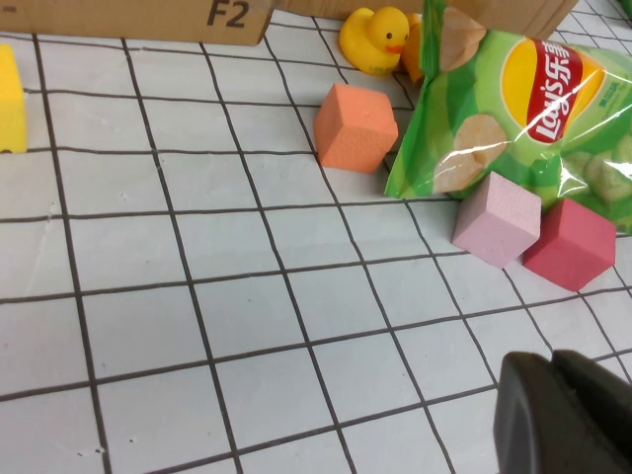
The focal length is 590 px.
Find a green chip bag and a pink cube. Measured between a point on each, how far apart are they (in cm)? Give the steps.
Green chip bag: at (523, 110), depth ≈ 34.5 cm
Pink cube: at (496, 220), depth ≈ 34.5 cm
Difference across the image ≈ 6.6 cm
Depth difference = 34.5 − 34.5 = 0.0 cm
Straight-line distance = √(difference across the image² + depth difference²) = √(6.6² + 0.0²) = 6.6 cm
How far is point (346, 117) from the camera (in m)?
0.33
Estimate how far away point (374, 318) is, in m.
0.31
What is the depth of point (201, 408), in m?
0.25
